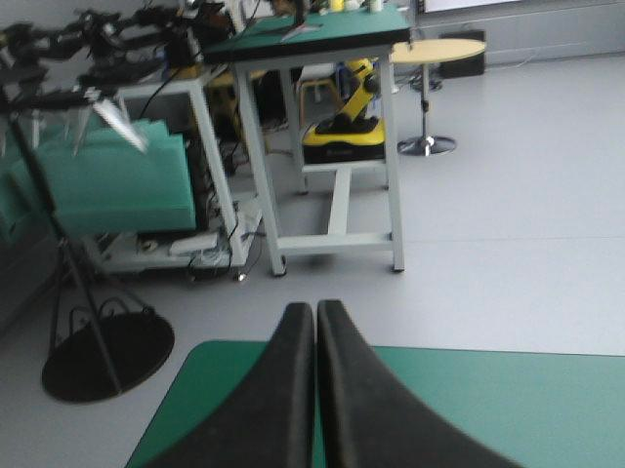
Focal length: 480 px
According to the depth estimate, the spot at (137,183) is 1.62 m from the camera.
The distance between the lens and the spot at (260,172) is 1.73 m.
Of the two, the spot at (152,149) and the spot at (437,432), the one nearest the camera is the spot at (437,432).
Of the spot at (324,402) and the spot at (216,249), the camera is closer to the spot at (324,402).
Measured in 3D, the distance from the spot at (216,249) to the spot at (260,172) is 0.44 m.
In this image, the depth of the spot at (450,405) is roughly 0.55 m.
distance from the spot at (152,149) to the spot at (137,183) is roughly 0.13 m
